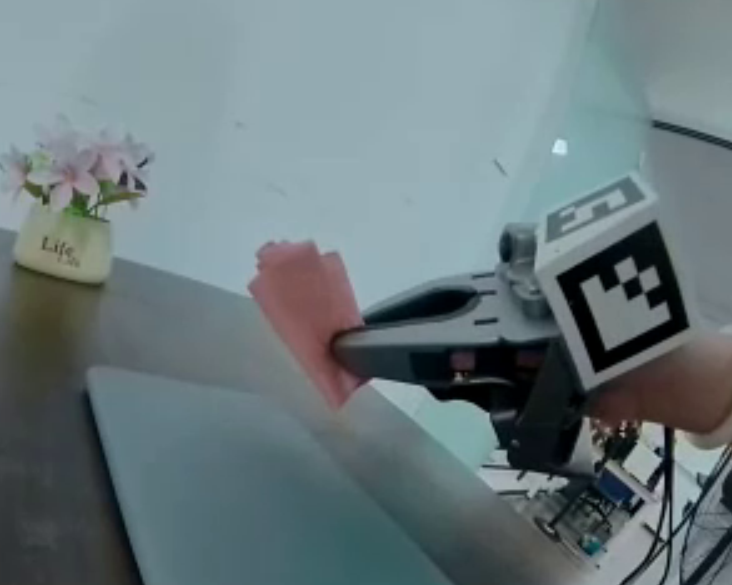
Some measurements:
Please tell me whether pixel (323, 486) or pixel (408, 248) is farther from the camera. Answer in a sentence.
Pixel (408, 248) is farther.

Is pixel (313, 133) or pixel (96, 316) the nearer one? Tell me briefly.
Closer: pixel (96, 316)

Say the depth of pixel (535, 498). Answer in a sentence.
Pixel (535, 498) sits about 380.0 cm away.

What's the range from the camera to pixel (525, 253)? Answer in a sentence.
It's about 23.0 cm away.

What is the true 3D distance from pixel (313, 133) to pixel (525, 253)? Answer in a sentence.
My estimate is 74.1 cm.

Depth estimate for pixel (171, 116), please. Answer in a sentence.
The camera is 65.6 cm from pixel (171, 116).

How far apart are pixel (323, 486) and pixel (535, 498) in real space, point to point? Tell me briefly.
Estimated: 453.1 cm.

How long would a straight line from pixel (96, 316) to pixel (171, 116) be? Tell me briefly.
About 50.6 cm, straight-line.

